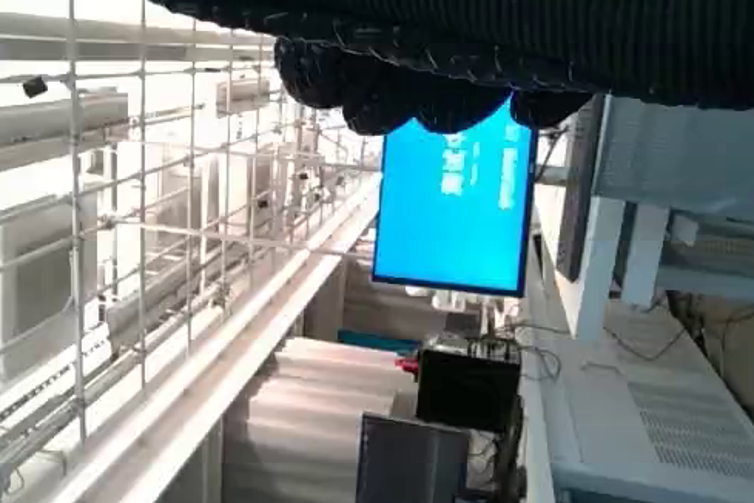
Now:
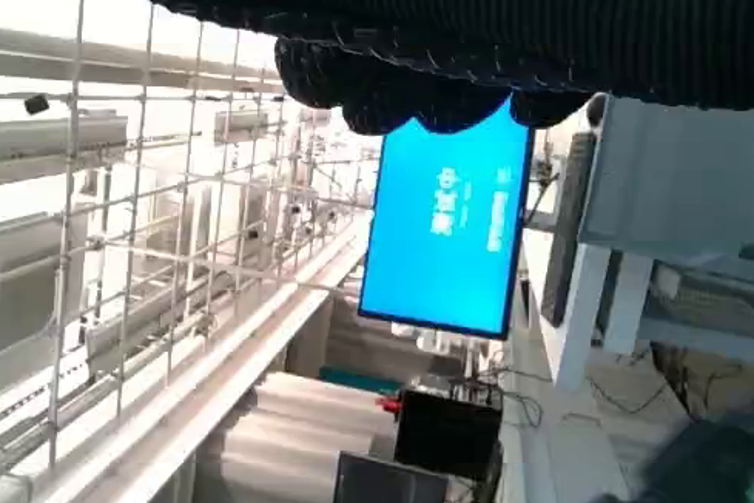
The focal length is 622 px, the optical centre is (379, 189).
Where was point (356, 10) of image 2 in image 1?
on the gripper
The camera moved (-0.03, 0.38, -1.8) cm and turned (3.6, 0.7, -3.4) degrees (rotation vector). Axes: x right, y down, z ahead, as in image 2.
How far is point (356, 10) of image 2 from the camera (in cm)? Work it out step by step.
Same point in image 1: it moves with the camera, so can't triangulate
Depth ≈ 7.0 cm
